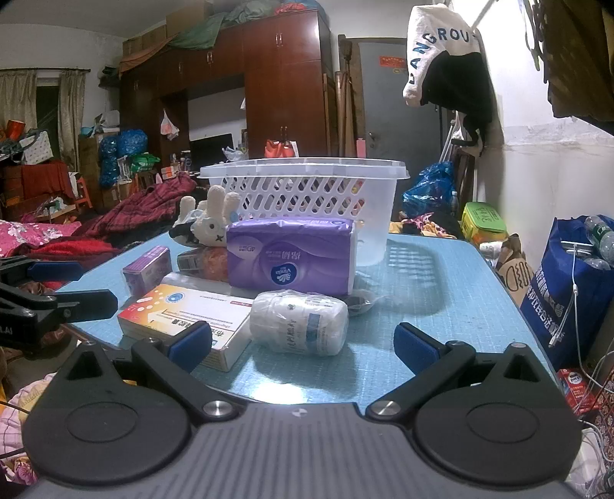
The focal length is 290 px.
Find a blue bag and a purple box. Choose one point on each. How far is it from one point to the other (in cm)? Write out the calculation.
Blue bag: at (431, 191), depth ~ 150.9 cm
Purple box: at (306, 255), depth ~ 25.4 cm
Offset in the image plane ~ 83.2 cm
Depth offset = 150.9 - 25.4 = 125.5 cm
Straight-line distance = sqrt(offset in the image plane**2 + depth offset**2) = sqrt(83.2**2 + 125.5**2) = 150.6 cm
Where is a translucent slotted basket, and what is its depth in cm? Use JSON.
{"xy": [329, 187], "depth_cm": 32.4}
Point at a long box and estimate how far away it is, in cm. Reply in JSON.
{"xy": [169, 309], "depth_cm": 22.9}
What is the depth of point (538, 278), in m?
0.515
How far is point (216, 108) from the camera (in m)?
2.954
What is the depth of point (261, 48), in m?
2.162
